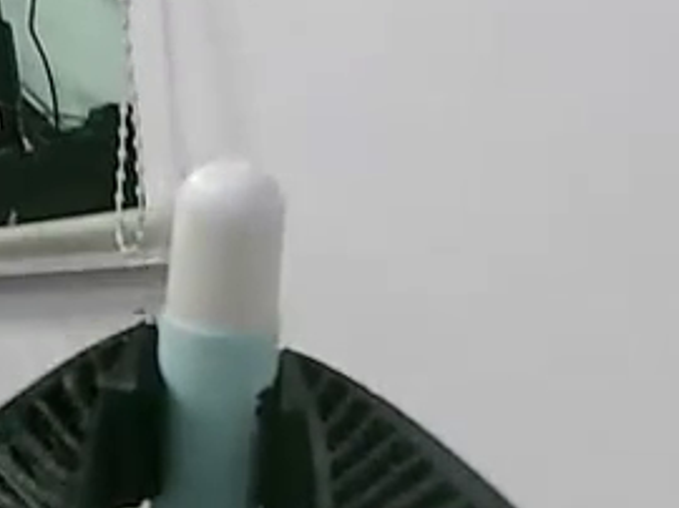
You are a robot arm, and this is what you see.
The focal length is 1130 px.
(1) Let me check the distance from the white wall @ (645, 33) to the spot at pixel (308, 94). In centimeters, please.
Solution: about 19.0 cm
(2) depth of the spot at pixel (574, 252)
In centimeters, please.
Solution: about 50.1 cm
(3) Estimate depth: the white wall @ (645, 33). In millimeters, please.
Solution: about 458 mm
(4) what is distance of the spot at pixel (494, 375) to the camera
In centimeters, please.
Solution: about 54.4 cm
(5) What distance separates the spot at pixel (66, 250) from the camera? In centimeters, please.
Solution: about 73.7 cm
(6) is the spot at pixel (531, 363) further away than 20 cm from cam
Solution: yes
